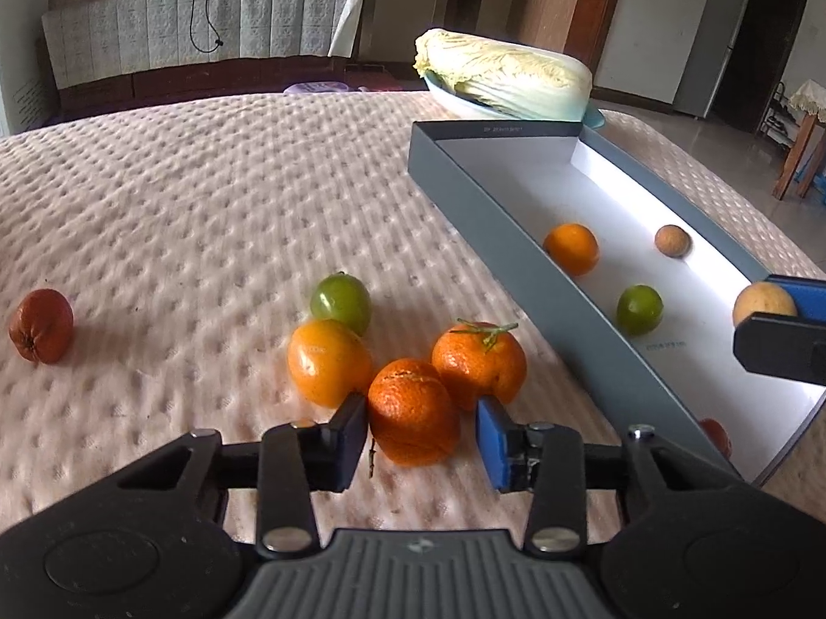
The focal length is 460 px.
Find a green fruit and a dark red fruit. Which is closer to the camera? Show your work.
Green fruit: at (340, 302), depth: about 19.2 cm
Dark red fruit: at (41, 326), depth: about 14.8 cm
Comparison: 14.8 < 19.2
Answer: dark red fruit
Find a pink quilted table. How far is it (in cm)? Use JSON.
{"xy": [211, 191], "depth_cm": 27.7}
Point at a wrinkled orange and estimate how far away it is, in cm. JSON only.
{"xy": [413, 410], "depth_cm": 14.5}
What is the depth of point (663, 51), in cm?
230.7
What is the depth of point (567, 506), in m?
0.068
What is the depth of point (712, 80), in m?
2.598
